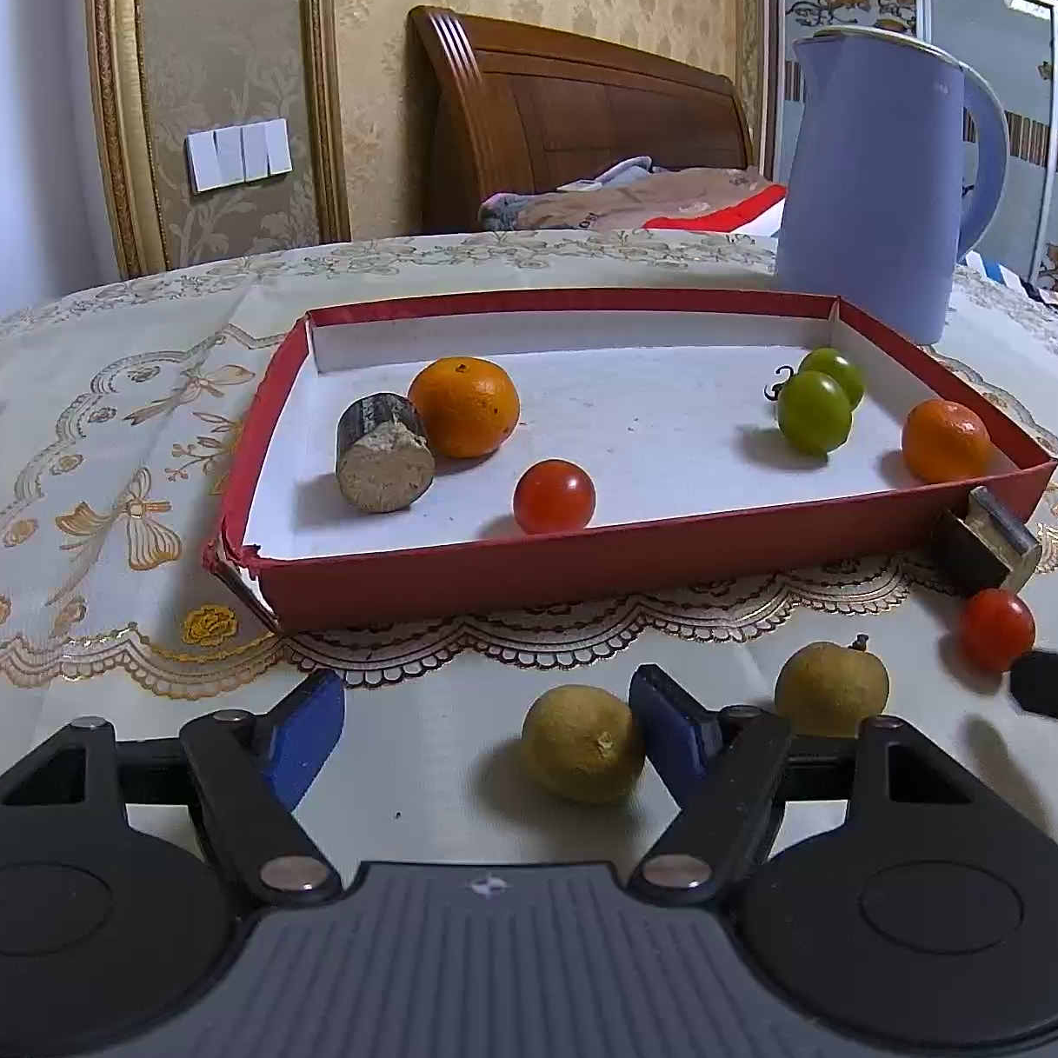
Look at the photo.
Prompt: A list of the two items meant to run from right to left was accidentally written left to right. Which item heads that mistaken list, the blue kettle or the yellow lemon?
Response: the yellow lemon

Prompt: Is it wrong to say the blue kettle isn't to the right of the yellow lemon?
Response: yes

Prompt: If the yellow lemon were picked up and set down right beside the blue kettle, would it have moved mostly toward the camera or away from the camera?
Response: away from the camera

